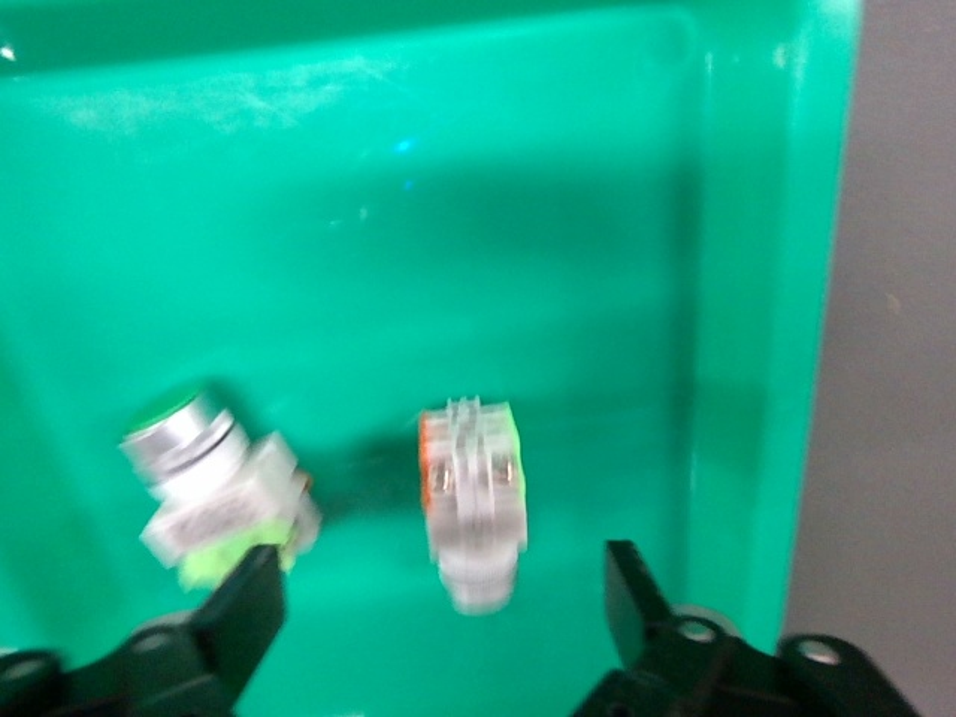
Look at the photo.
fingertip line-up move for the green tray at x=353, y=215 (inches; positive means right and down) ... [-1.1, -4.1]
fingertips to the green tray along approach axis (inches) ... 0.6
